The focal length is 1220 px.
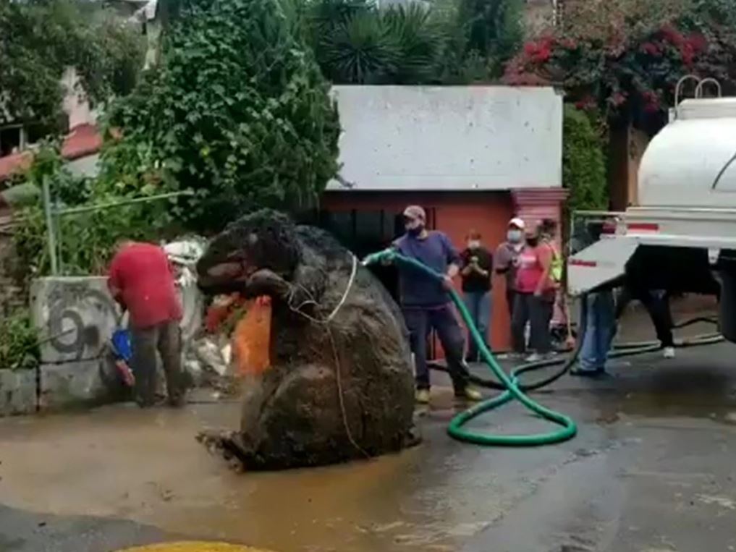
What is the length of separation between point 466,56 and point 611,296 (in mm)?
7655

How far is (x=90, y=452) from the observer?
8.53 meters

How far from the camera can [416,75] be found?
16975 mm

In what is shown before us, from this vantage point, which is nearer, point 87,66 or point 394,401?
point 394,401

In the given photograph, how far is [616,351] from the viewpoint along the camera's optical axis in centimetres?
1312

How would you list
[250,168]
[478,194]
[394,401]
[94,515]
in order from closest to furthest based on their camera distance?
[94,515] → [394,401] → [250,168] → [478,194]

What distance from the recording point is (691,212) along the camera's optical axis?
34.2ft

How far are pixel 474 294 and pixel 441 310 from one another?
3.20 metres

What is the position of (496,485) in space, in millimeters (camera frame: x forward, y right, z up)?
(7393, 776, -1266)

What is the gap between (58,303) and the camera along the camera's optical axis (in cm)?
1033

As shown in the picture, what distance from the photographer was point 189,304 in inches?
464

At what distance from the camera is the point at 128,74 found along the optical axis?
61.1 ft

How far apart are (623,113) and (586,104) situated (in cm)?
112

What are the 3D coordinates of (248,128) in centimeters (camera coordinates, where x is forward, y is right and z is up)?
(1287, -126, 156)

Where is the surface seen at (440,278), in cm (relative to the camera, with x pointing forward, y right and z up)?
(979, 58, -2)

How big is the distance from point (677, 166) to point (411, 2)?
8.17m

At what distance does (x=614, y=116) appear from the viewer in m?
18.3

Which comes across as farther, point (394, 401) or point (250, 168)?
point (250, 168)

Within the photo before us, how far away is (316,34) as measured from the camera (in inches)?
651

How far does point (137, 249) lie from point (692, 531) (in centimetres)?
549

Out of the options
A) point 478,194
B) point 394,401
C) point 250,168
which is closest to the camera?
point 394,401

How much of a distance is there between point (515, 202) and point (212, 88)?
5.02 meters
